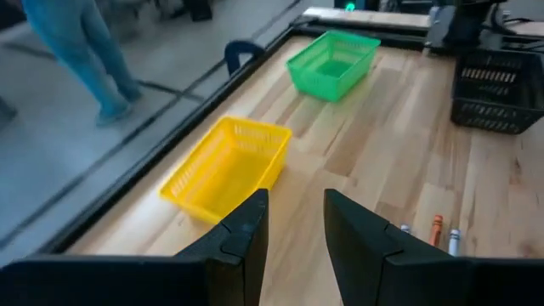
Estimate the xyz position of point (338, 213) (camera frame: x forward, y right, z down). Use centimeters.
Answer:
(8.4, 2.0, 1.8)

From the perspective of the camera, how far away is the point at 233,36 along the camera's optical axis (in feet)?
9.530

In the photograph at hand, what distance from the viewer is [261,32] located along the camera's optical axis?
2882mm

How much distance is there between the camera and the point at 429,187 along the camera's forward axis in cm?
34.4

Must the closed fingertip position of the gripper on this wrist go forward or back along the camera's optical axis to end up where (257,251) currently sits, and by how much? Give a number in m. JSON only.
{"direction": "back", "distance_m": 0.039}

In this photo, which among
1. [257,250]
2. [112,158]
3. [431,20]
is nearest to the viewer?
[257,250]

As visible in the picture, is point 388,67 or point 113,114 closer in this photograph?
point 388,67

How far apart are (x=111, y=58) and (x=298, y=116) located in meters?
1.982

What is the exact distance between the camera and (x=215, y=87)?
2.244 meters

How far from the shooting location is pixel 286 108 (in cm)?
49.2

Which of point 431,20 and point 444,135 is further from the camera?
point 431,20

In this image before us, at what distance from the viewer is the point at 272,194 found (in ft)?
1.205

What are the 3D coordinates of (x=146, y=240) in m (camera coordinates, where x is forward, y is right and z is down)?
(0.342, -0.159, 0.107)

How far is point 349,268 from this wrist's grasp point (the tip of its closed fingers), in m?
0.036

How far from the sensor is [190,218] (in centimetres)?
35.8

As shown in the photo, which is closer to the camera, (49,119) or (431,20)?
(431,20)

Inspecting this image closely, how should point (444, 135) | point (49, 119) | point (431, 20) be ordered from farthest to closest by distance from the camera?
1. point (49, 119)
2. point (431, 20)
3. point (444, 135)

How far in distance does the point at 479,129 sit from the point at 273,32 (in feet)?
9.035

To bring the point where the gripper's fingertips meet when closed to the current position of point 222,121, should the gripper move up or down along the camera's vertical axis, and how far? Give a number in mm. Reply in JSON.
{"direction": "up", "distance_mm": 68}

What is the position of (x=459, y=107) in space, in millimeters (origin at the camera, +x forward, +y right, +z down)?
(385, 262, -67)

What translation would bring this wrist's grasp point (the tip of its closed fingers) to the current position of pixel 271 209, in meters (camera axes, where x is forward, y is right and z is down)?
(0.242, -0.013, 0.050)

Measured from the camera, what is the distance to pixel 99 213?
0.371m

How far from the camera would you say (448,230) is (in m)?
0.302

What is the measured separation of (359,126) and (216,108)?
259 millimetres

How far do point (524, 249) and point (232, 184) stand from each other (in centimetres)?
33.6

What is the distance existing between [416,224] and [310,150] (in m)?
0.170

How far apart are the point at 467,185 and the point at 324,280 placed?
0.707 feet
